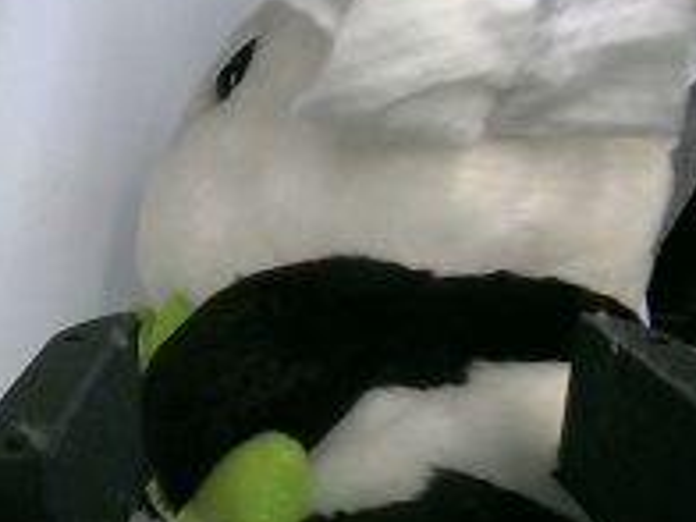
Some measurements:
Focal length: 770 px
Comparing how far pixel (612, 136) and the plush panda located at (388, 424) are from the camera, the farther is pixel (612, 136).
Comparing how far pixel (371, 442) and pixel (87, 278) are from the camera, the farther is pixel (87, 278).
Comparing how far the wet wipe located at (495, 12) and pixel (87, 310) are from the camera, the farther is pixel (87, 310).
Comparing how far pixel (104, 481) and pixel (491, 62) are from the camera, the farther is pixel (491, 62).
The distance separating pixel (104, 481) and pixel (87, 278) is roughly 180mm.
